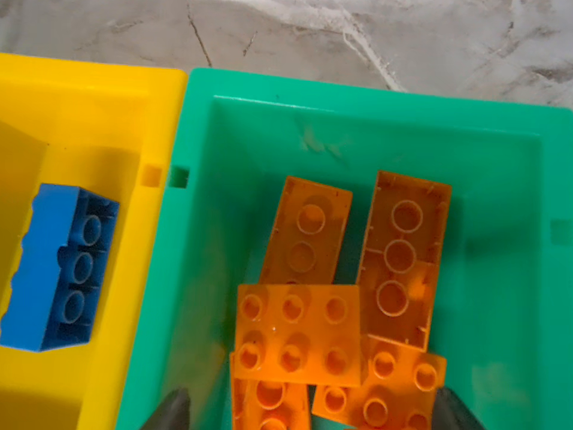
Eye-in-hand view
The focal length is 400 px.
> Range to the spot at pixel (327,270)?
17.8 centimeters
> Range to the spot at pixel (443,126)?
11.8 centimeters
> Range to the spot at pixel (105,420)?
12.0 centimeters
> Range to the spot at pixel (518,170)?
12.6 centimeters
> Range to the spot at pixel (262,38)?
21.8 centimeters
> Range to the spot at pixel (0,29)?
24.7 centimeters
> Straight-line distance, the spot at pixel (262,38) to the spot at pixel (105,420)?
17.9 centimeters
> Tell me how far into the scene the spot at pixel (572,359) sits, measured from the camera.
10.3 centimeters
